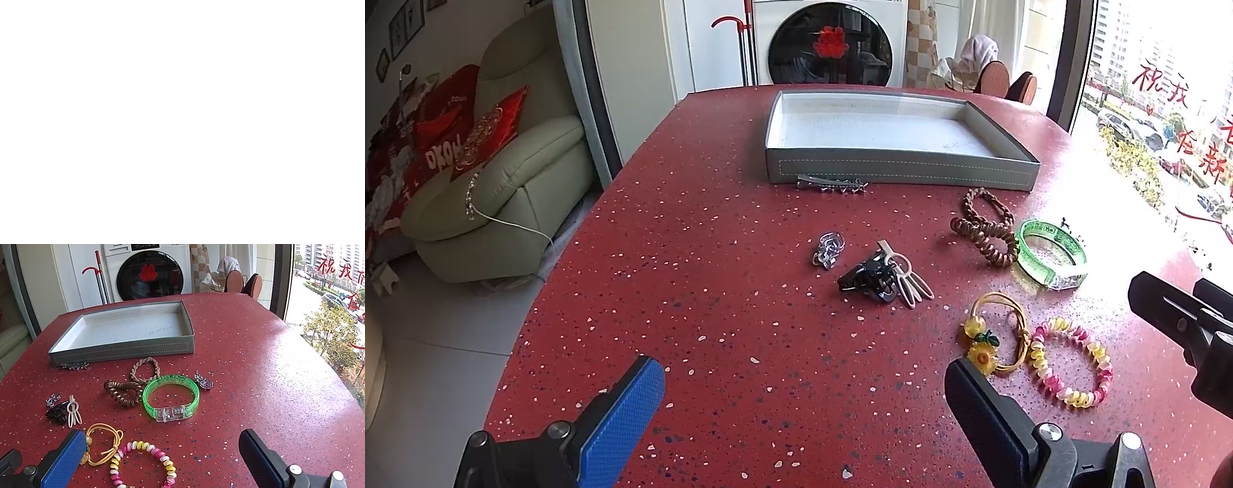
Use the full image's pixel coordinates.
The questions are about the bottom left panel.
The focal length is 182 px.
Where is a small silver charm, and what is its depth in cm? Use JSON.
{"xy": [204, 381], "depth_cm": 25.8}
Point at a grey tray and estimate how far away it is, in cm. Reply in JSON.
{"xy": [122, 350], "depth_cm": 31.5}
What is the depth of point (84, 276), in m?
1.13
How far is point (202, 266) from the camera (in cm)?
118.4
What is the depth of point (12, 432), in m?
0.21
